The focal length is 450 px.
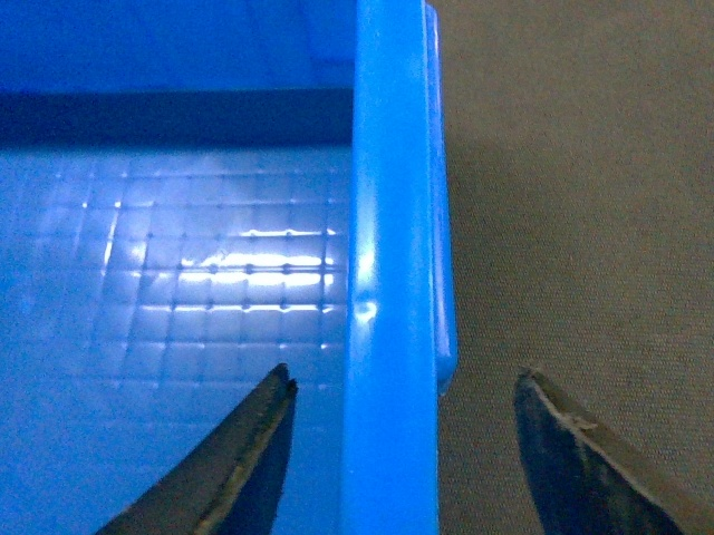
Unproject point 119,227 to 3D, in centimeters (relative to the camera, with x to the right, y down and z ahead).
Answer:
(-14.7, -2.9, 26.6)

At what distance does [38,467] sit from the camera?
8.70 inches

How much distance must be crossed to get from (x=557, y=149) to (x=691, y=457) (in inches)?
7.12

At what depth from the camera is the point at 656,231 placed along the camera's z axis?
0.825 ft

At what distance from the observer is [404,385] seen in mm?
77

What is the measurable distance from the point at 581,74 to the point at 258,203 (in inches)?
9.19

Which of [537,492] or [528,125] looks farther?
[528,125]

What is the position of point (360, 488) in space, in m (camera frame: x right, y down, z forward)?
(-0.001, 0.035, 0.074)

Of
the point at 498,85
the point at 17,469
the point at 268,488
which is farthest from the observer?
the point at 498,85

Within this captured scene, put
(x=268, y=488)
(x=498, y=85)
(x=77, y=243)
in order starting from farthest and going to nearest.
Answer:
(x=498, y=85), (x=77, y=243), (x=268, y=488)

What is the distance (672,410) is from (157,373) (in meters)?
0.258

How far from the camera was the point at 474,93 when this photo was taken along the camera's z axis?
0.297 metres

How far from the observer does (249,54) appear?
24.4cm

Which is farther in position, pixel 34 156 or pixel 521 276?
pixel 34 156

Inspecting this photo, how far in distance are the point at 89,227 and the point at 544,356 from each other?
0.886ft

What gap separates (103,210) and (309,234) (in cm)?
13.1

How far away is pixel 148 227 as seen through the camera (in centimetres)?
26.5

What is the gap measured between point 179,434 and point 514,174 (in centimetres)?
23.7

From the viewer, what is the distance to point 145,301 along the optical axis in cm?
24.8

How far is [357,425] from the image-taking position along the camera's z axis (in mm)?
76

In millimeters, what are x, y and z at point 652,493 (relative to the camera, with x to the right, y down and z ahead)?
(42, 32, 65)

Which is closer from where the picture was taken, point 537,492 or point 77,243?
point 537,492

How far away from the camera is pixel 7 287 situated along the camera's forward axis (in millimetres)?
257
